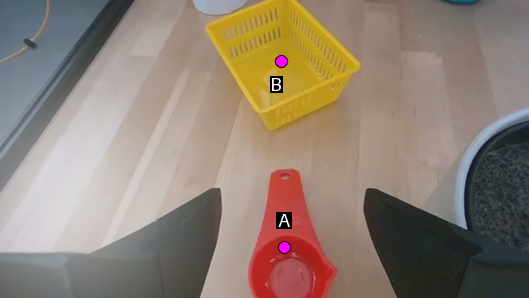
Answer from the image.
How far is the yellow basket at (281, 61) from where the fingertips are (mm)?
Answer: 276
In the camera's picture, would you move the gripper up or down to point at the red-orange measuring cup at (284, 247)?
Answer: down
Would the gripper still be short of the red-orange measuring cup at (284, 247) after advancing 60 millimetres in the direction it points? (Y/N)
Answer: Y.
